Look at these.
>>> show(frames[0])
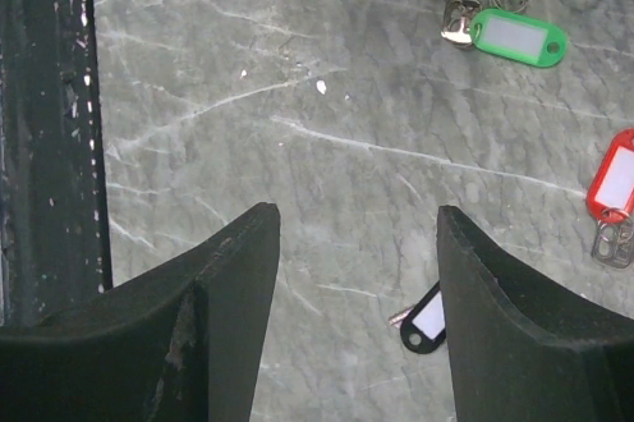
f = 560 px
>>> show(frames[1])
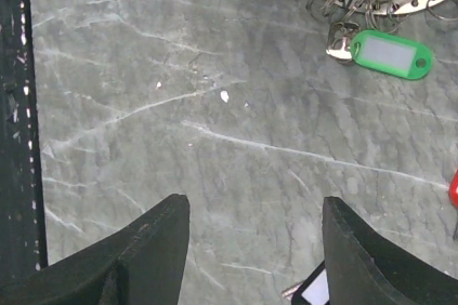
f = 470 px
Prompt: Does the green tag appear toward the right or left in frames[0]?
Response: Right

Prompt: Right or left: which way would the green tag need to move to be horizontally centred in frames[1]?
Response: Left

